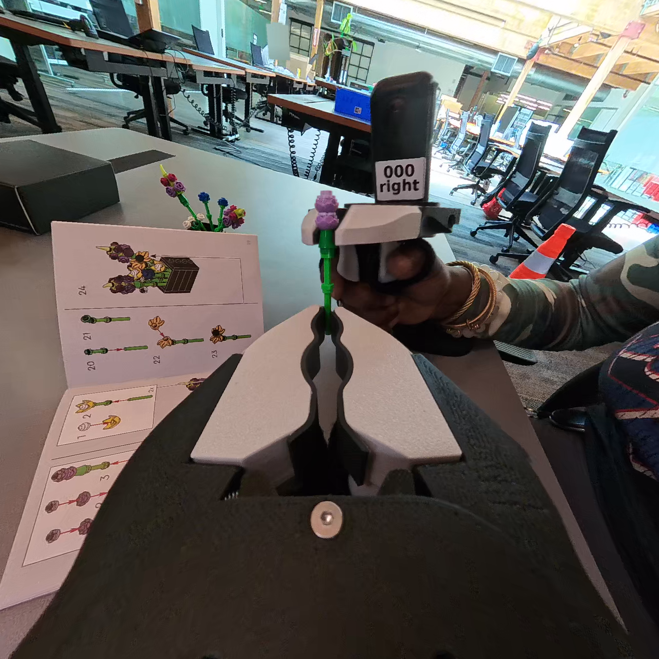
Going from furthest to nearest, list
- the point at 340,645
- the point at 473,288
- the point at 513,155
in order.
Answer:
the point at 513,155, the point at 473,288, the point at 340,645

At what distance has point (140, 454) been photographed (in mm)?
64

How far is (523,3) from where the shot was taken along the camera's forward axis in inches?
174.16

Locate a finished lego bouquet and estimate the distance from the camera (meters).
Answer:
(205, 198), 0.287 meters

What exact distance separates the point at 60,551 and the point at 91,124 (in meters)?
4.218

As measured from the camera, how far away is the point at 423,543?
1.82 inches

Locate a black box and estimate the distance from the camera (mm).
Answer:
(53,182), 275 mm

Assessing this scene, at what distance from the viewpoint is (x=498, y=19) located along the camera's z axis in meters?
4.695

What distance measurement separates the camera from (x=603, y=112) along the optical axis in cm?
473.2

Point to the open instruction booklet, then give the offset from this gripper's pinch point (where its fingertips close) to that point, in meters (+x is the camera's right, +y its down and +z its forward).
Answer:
(153,303), offset (-0.116, -0.008, 0.039)

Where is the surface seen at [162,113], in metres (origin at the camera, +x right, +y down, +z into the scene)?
(-1.563, -2.022, 2.588)

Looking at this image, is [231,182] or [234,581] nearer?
[234,581]

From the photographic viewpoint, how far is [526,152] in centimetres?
252.2

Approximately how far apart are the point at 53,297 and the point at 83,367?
99mm

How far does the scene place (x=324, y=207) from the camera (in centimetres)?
11.1

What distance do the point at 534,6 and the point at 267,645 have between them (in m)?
7.434

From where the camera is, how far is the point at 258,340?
0.334 ft

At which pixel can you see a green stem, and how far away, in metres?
(327, 264), 0.123 metres

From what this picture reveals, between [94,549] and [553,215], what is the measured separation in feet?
9.442

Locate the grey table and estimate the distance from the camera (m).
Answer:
[278,199], 0.503 m

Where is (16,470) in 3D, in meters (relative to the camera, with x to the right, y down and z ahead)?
(-0.155, 0.070, 0.137)

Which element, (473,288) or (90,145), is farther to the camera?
(90,145)
